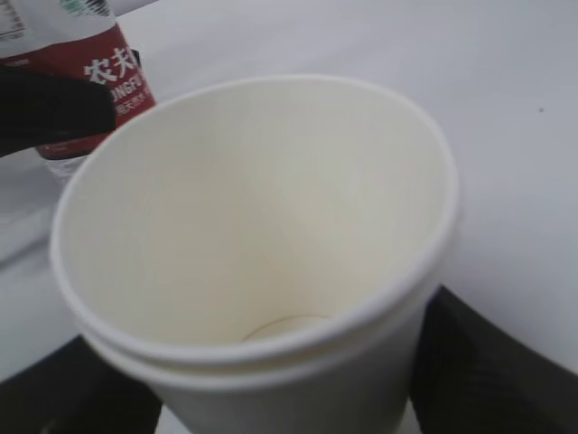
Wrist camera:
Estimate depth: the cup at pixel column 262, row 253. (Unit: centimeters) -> Maybe 13.3 cm.
